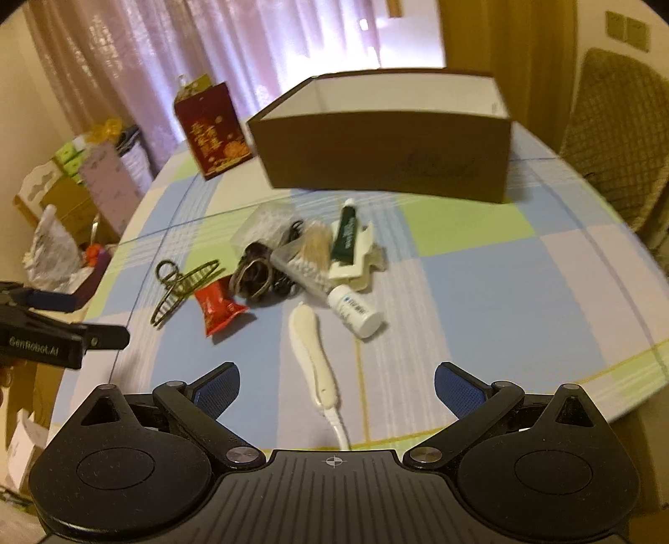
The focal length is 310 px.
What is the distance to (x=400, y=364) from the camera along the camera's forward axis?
0.806ft

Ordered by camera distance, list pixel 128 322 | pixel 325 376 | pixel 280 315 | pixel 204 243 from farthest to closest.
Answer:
pixel 204 243, pixel 128 322, pixel 280 315, pixel 325 376

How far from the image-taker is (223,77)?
49.22 inches

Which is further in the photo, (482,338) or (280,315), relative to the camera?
(280,315)

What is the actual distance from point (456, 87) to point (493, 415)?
55.7cm

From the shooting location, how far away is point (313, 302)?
305 mm

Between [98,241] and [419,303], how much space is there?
127.0cm

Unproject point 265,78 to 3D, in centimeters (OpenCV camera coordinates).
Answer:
(-35.7, -108.8, 131.6)

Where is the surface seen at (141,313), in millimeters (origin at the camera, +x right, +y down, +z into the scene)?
(-249, 30, 348)

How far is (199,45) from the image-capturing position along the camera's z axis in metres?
1.065

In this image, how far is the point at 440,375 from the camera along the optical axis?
11.8 centimetres

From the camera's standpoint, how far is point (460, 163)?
0.324 meters

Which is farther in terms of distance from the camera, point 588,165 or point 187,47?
point 187,47

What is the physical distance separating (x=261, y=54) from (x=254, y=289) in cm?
152.3

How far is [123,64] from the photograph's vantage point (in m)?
1.033

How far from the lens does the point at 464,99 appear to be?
44.4 cm

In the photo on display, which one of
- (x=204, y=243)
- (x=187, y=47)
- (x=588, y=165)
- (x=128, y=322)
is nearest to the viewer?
(x=128, y=322)

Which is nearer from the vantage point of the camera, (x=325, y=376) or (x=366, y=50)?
(x=325, y=376)

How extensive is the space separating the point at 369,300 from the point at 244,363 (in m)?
0.131

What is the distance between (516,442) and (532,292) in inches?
10.06

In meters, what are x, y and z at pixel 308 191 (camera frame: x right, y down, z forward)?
(-0.038, -0.145, 0.441)

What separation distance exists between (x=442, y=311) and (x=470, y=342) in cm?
4.0

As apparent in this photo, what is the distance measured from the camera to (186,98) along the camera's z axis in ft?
1.346
